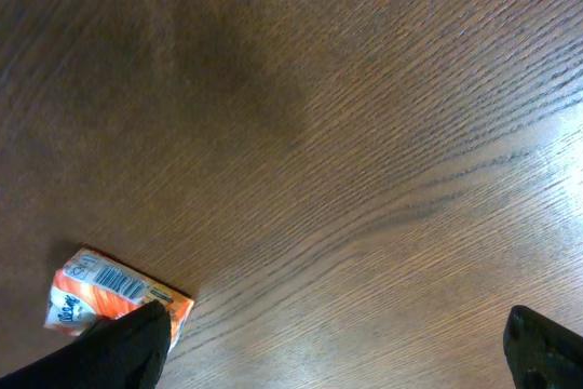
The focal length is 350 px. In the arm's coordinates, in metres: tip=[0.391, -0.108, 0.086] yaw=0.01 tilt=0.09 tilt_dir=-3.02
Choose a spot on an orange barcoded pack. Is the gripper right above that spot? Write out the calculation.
Orange barcoded pack: at (99, 290)
Spot straight below the gripper: (353, 185)
Gap right in the picture: about -0.143 m
Gap up in the picture: about -0.062 m
Picture right, in the arm's axes = (cos(yaw), sin(yaw)) = (cos(0.01), sin(0.01)) = (1.000, 0.010)
Picture up, in the arm's axes = (-sin(yaw), cos(yaw)) = (-0.010, 1.000)
Move = gap right * picture right + gap up * picture up = -0.143 * (1.000, 0.010) + (-0.062) * (-0.010, 1.000) = (-0.142, -0.063) m
New position = tip + move = (0.391, -0.108) + (-0.142, -0.063) = (0.249, -0.171) m
Distance to move = sqrt((-0.142)^2 + (-0.063)^2) = 0.155 m
Lined up (within 0.02 m)? 0.155 >= 0.02, so no
